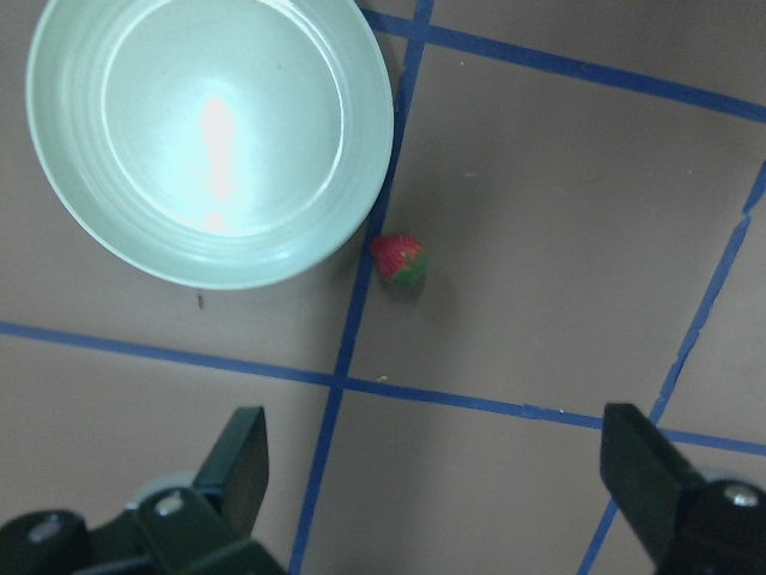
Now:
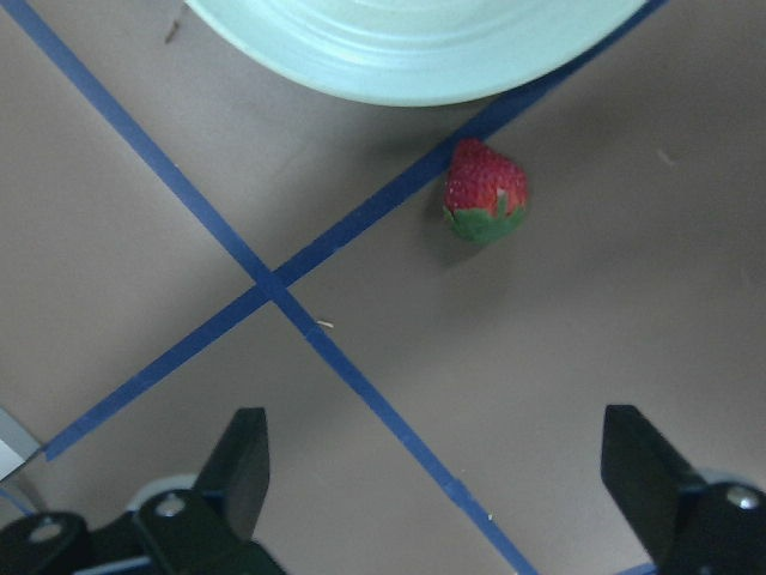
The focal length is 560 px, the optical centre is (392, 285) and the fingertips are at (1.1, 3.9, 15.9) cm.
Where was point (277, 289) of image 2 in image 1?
[342, 381]
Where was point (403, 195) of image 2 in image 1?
[365, 288]
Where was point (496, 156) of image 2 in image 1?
[389, 238]
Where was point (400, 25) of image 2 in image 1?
[302, 221]
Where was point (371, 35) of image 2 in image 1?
[292, 234]
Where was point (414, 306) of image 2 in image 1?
[417, 333]
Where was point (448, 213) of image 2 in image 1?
[389, 281]
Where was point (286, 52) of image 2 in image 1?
[262, 272]
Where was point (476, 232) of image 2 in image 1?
[408, 279]
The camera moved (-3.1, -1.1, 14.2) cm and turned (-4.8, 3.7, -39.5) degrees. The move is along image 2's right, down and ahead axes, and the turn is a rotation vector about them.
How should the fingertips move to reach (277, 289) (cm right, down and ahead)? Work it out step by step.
In image 1: (342, 381)
Lens distortion: small
Without the rotation = (342, 381) rotated by (4.8, -3.7, 39.5) degrees = (274, 272)
Parallax in y = 272 - 289 = -17 px
Pixels from centre = 272 - 285 = -13 px
Depth = (focal length * move down - pixels from centre * move ahead) / parallax = (560 * (-1.1) - (-13) * 14.2) / (-17) = (-616 - (-184.6)) / (-17) = -431.4 / (-17) = 25.4 cm
Right of the camera = (x - centre x) * depth / focal length = (277 - 392) * 25.4 / 560 = -5.2 cm
Down from the camera = (y - centre y) * depth / focal length = (289 - 285) * 25.4 / 560 = 0.2 cm
Offset = (right, down, depth) - fingertips = (-5.2, 0.2, 25.4) - (1.1, 3.9, 15.9) = (-6.3, -3.7, 9.5) cm
Between the fingers? no
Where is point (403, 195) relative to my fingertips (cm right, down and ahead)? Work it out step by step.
In image 1: (365, 288)
Lens distortion: small
Without the rotation = (365, 288) rotated by (4.8, -3.7, 39.5) degrees = (351, 214)
Parallax in x = 351 - 403 = -52 px
Pixels from centre = 351 - 392 = -41 px
Depth = (focal length * move right - pixels from centre * move ahead) / parallax = (560 * (-3.1) - (-41) * 14.2) / (-52) = (-1736 - (-582.2)) / (-52) = -1153.8 / (-52) = 22.2 cm
Right of the camera = (x - centre x) * depth / focal length = (403 - 392) * 22.2 / 560 = 0.4 cm
Down from the camera = (y - centre y) * depth / focal length = (195 - 285) * 22.2 / 560 = -3.6 cm
Offset = (right, down, depth) - fingertips = (0.4, -3.6, 22.2) - (1.1, 3.9, 15.9) = (-0.7, -7.5, 6.3) cm
Between the fingers? no
